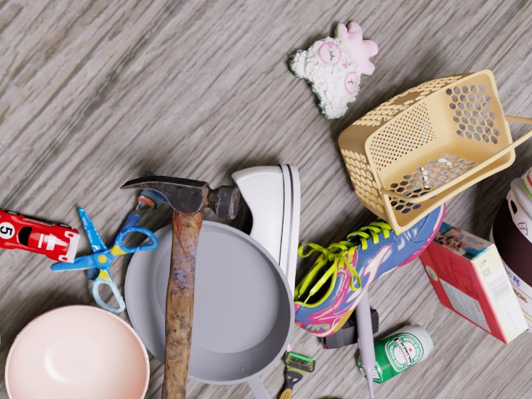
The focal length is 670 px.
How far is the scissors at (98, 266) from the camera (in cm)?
74.0
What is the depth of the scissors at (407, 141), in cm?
87.1
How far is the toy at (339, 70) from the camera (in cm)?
78.3
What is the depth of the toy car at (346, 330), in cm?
90.4
